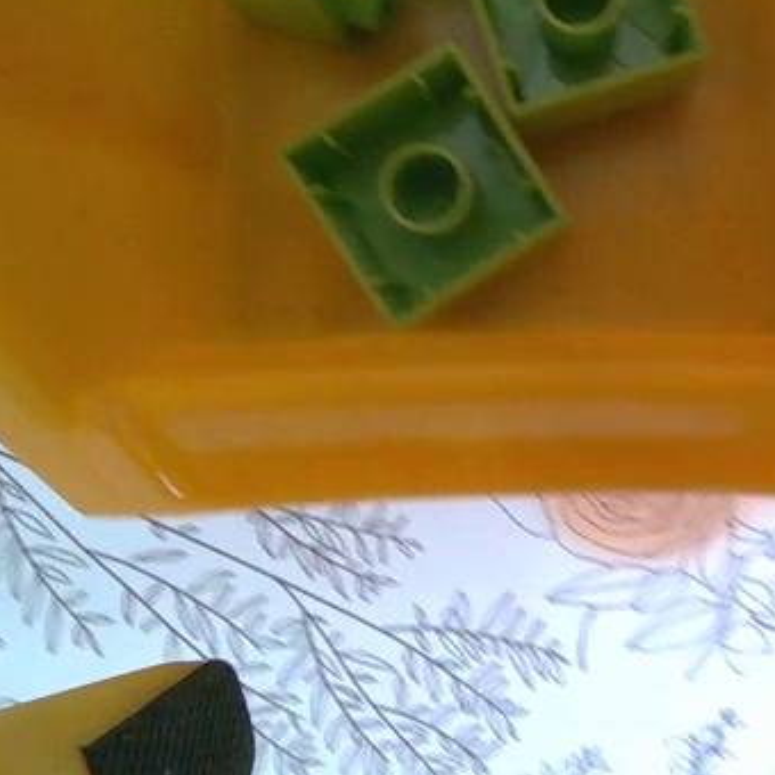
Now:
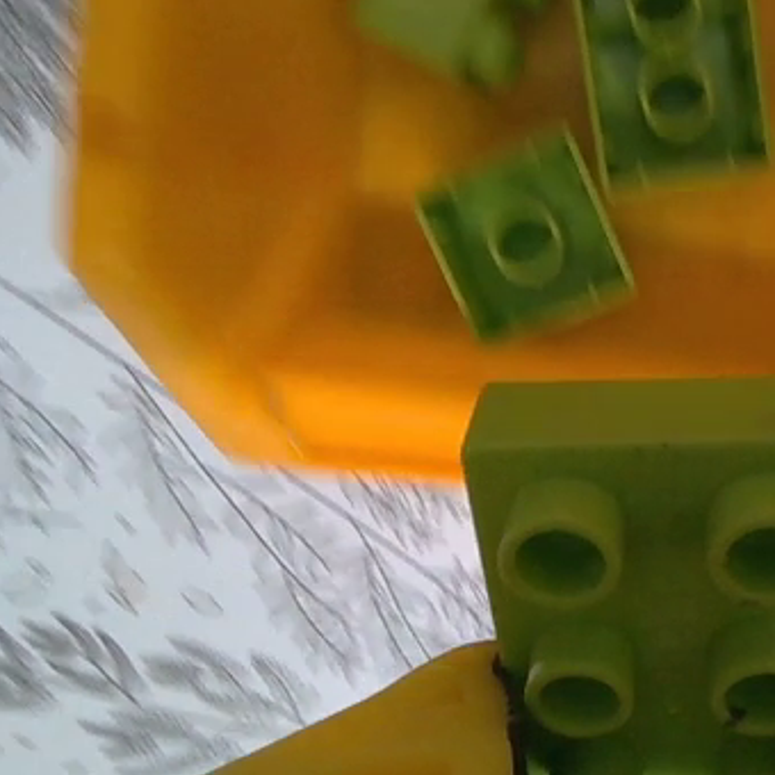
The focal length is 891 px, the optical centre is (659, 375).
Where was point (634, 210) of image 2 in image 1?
[558, 144]
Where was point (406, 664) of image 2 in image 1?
[375, 752]
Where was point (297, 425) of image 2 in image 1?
[164, 435]
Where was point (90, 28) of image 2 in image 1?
out of view
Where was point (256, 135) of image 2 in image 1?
[52, 65]
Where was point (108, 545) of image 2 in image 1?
out of view
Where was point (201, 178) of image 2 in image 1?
out of view
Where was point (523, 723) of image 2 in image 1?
on the gripper
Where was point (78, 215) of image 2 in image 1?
out of view
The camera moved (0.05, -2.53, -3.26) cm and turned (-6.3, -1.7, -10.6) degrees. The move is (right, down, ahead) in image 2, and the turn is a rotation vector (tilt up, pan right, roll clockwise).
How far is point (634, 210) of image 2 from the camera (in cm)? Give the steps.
In image 1: (558, 144)
Lens distortion: small
Without the rotation = (558, 144) rotated by (6.3, 1.7, 10.6) degrees = (636, 24)
Disparity in y = 24 − 210 = -186 px
Pixels from centre = 24 − 375 = -351 px
Depth = (focal length × move down − pixels from centre × move ahead) ÷ disparity = (891 × (-2.53) − (-351) × (-3.26)) ÷ (-186) = (-2254.23 − 1144.26) ÷ (-186) = -3398.49 ÷ (-186) = 18.3 cm
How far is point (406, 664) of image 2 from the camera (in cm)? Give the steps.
In image 1: (375, 752)
Lens distortion: small
Without the rotation = (375, 752) rotated by (6.3, 1.7, 10.6) degrees = (361, 586)
Disparity in y = 586 − 664 = -78 px
Pixels from centre = 586 − 375 = 211 px
Depth = (focal length × move down − pixels from centre × move ahead) ÷ disparity = (891 × (-2.53) − 211 × (-3.26)) ÷ (-78) = (-2254.23 − (-687.86)) ÷ (-78) = -1566.37 ÷ (-78) = 20.1 cm
